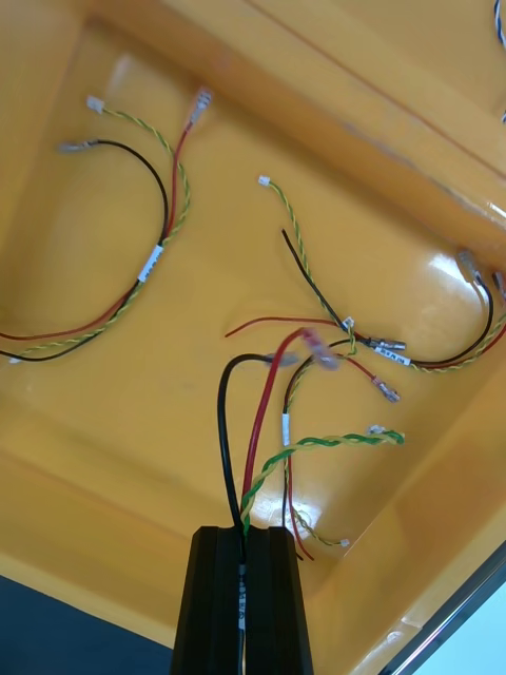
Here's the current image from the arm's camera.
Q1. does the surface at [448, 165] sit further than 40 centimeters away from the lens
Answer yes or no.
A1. no

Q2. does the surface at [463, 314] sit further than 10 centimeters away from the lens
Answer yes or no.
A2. yes

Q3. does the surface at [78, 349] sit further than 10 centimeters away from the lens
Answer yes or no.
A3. yes

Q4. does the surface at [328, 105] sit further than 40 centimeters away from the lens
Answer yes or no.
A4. no

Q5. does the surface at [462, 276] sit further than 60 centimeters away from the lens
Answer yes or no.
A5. no

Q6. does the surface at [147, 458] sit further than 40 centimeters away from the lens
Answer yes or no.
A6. no

